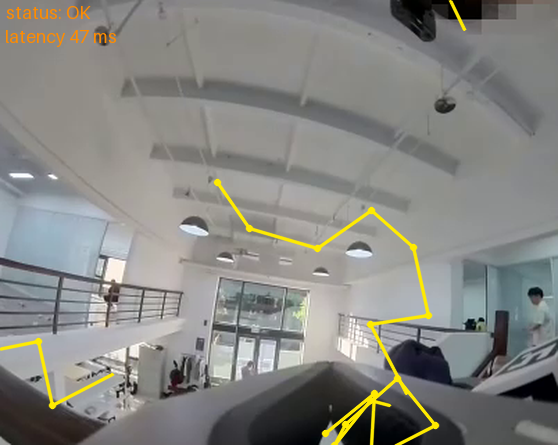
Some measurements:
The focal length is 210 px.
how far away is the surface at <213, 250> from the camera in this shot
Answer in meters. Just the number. 5.62
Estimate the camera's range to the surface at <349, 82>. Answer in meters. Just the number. 1.84
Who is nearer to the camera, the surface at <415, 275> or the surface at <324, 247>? surface at <415, 275>
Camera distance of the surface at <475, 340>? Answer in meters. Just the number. 1.18
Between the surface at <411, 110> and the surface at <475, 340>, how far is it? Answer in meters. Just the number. 2.44
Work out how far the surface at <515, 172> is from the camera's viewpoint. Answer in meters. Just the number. 1.34
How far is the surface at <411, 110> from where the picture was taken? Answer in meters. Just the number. 1.86
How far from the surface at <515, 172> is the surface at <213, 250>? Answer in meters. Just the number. 6.09
